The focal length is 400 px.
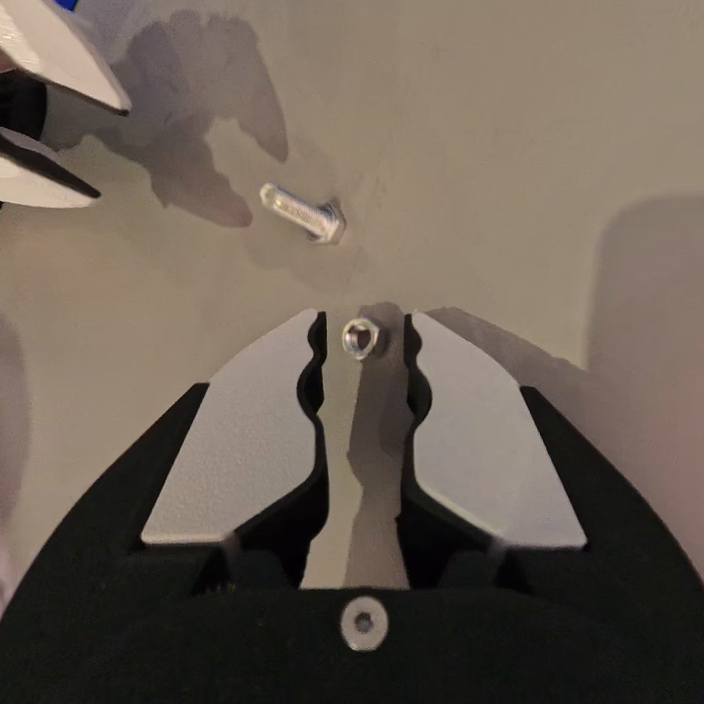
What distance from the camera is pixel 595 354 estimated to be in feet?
0.399

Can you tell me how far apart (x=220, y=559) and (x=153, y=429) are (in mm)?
32

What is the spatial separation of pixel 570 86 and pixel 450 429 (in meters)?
0.126

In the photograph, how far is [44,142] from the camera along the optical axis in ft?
1.103

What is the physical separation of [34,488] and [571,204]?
380 millimetres

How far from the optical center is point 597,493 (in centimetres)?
6.8

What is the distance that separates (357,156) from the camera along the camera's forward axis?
0.564 ft

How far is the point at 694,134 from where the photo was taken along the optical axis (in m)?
0.110

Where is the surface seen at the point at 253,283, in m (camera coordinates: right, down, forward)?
(-0.049, -0.035, 0.201)

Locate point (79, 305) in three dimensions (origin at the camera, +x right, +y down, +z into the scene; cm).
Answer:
(-19.1, -3.4, 28.9)

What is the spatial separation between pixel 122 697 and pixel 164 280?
228 millimetres

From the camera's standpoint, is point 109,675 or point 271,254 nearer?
point 109,675

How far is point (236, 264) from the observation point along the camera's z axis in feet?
0.684

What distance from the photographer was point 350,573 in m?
0.163

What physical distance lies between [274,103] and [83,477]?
0.846 ft

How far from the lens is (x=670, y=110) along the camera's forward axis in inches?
4.47

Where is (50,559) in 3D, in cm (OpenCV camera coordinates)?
(-4.4, 3.0, 6.1)

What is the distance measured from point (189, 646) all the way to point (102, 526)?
27 millimetres

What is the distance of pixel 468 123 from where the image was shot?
146 mm

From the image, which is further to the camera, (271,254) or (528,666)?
(271,254)
